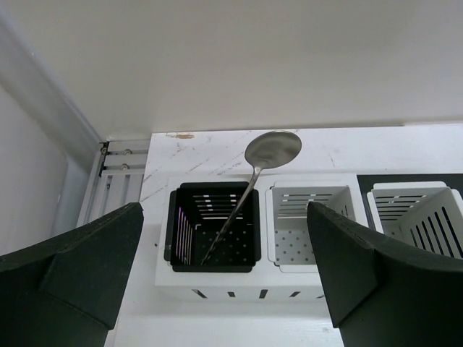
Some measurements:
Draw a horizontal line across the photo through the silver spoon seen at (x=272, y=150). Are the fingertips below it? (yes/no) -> Yes.
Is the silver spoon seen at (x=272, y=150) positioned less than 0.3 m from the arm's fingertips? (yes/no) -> Yes.
